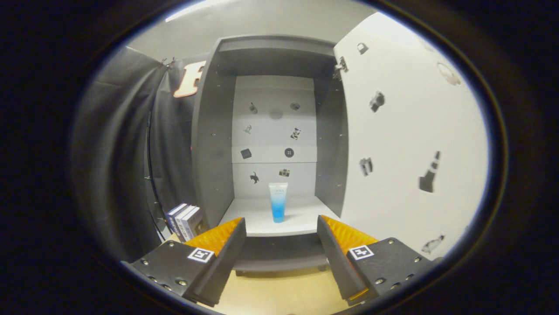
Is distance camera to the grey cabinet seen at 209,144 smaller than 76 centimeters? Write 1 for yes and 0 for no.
1
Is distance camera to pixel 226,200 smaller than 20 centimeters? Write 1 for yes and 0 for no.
0
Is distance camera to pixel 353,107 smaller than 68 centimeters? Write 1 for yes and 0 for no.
1
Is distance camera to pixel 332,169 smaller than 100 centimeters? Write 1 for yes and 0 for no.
1
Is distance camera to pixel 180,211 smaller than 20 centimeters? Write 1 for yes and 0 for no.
0
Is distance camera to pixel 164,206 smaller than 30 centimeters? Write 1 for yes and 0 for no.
0
